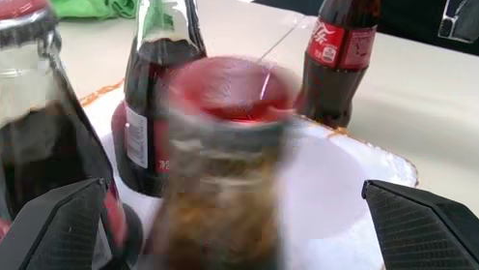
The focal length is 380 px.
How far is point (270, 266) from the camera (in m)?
0.109
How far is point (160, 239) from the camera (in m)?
0.107
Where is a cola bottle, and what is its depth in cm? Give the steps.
Position in the image: (338, 54)
Edge pixels: (319, 13), (375, 32)
Apparent size = sqrt((375 - 319)^2 + (32 - 13)^2) = 59 px
Actual size: about 4.9 cm
Distance from the camera = focal length * actual size / apparent size = 380 * 4.9 / 59 = 31.6 cm
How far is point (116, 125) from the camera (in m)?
0.224
